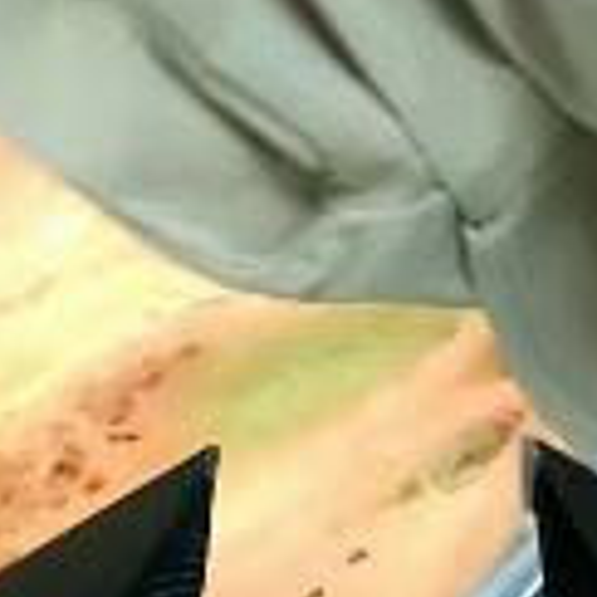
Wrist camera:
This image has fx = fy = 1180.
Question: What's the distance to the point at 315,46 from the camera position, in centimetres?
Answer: 32.5 cm

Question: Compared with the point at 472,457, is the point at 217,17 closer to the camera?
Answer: Yes

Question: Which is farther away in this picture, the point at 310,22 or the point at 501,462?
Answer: The point at 501,462

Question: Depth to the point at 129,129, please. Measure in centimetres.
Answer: 33.3 cm

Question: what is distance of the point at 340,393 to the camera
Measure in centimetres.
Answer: 36.2 cm

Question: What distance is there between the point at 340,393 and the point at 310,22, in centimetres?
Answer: 11.3 cm

